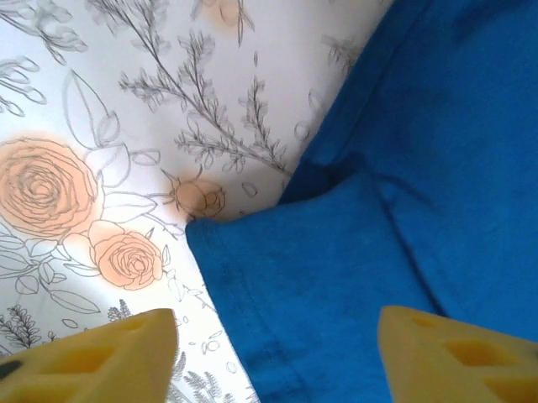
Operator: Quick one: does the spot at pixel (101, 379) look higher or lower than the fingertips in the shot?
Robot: Lower
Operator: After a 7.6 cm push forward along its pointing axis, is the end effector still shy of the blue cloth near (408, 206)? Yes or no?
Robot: No
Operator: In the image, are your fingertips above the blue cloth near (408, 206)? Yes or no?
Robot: No
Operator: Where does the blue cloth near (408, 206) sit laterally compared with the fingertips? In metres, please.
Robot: right: 0.057
